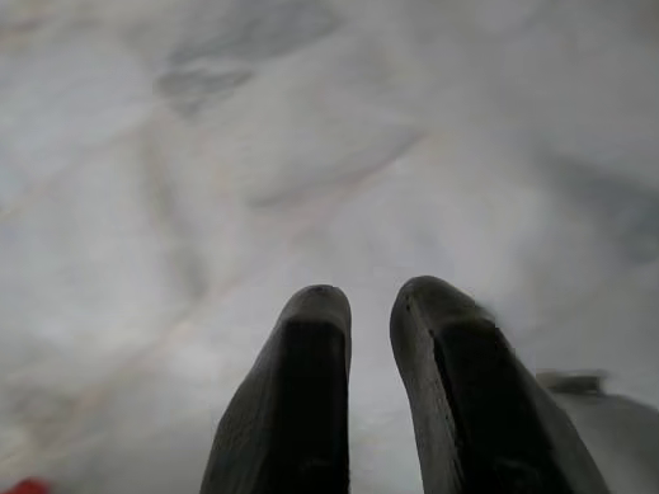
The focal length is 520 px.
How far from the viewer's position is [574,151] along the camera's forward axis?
2.440 ft

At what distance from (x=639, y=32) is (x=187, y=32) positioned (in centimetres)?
66.2

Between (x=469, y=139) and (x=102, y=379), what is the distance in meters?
0.627

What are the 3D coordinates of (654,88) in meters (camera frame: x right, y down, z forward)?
(0.480, -0.235, 0.774)

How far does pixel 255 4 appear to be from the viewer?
74.4 cm

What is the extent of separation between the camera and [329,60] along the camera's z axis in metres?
0.729

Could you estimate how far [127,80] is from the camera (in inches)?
30.27

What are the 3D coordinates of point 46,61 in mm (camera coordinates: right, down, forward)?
(-420, -275, 788)

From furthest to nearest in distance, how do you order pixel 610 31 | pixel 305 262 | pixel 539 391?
pixel 610 31
pixel 305 262
pixel 539 391

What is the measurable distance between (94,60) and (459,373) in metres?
0.849

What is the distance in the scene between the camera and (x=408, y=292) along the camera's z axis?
3.62 inches

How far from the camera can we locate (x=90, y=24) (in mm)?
779

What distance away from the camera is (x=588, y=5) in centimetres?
77.4

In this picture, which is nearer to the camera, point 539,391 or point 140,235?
point 539,391

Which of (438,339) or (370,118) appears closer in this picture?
(438,339)

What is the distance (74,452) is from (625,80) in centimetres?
98.5

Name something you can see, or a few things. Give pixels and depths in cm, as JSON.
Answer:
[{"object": "pale marble floor", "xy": [309, 114], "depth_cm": 72.2}]

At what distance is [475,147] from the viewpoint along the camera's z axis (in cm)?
71.7
